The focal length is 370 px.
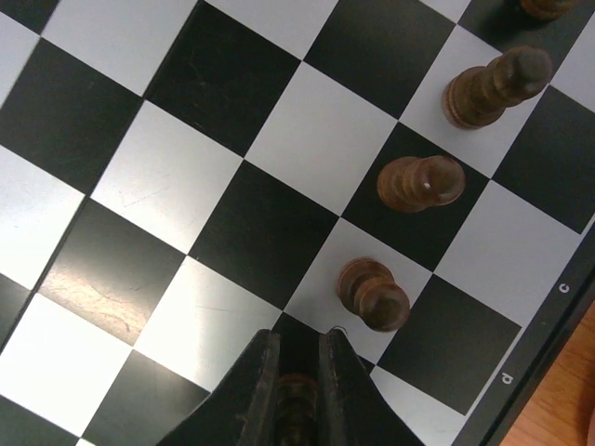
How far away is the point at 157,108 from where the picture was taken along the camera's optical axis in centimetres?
10.0

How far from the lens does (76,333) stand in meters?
0.104

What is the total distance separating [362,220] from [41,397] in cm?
10.6

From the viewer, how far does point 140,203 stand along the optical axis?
102mm

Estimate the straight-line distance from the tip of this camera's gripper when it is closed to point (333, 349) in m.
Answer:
0.020

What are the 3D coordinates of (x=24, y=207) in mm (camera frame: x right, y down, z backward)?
(-77, -4, -101)

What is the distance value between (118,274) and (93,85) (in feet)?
0.174

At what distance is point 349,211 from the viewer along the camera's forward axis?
0.103 metres

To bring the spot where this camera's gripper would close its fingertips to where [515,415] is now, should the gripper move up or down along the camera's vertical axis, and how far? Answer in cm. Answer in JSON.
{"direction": "down", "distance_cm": 2.4}

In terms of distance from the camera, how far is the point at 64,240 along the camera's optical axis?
102 millimetres

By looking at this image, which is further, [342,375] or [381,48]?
[381,48]

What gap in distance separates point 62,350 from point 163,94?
3.10 inches

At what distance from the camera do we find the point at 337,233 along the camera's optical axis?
0.103 meters

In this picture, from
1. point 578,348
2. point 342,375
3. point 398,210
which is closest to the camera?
point 342,375

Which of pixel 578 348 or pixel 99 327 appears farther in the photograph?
pixel 578 348

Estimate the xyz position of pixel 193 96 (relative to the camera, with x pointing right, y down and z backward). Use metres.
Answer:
(-0.029, -0.035, -0.100)

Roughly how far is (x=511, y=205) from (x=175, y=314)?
101 millimetres

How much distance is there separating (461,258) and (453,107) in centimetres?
4.2

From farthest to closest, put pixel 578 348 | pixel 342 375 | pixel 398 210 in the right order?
1. pixel 578 348
2. pixel 398 210
3. pixel 342 375

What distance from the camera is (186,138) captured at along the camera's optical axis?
101mm

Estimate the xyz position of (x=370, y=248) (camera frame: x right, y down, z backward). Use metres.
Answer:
(0.021, 0.007, -0.104)

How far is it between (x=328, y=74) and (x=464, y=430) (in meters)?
0.111

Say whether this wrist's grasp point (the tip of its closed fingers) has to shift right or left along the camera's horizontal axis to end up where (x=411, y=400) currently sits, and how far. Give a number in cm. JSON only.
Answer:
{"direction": "right", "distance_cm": 3.2}

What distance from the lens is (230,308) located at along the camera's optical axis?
0.341 feet

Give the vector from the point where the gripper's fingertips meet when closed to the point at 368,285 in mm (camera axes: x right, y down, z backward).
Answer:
(15, -19, 11)

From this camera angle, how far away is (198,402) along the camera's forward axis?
0.106 metres

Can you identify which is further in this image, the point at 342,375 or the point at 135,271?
the point at 135,271
